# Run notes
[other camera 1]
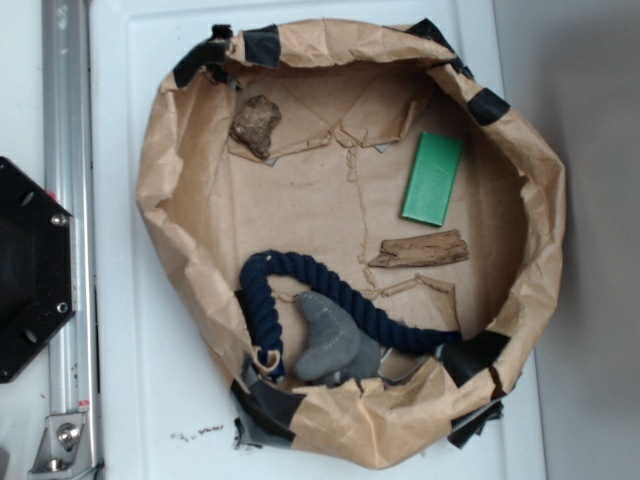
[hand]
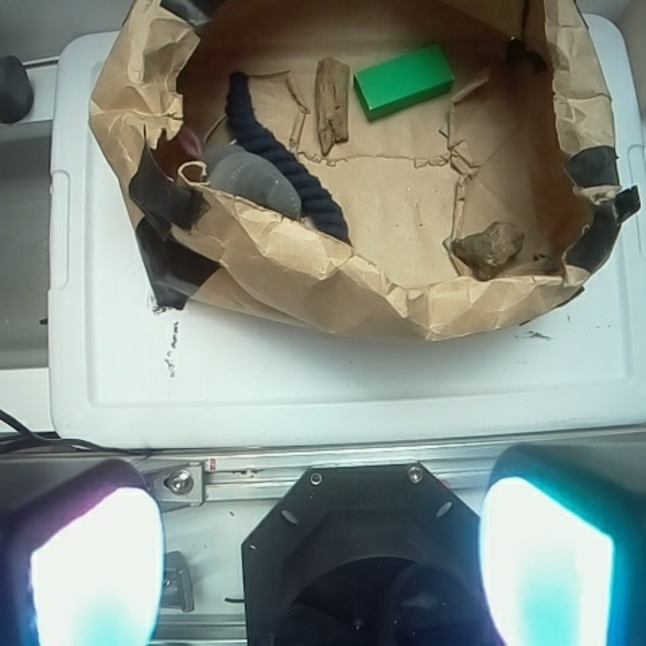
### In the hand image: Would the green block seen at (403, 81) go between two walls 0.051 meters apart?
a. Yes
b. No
a.

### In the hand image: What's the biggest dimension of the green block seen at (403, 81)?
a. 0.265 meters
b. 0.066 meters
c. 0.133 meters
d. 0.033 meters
b.

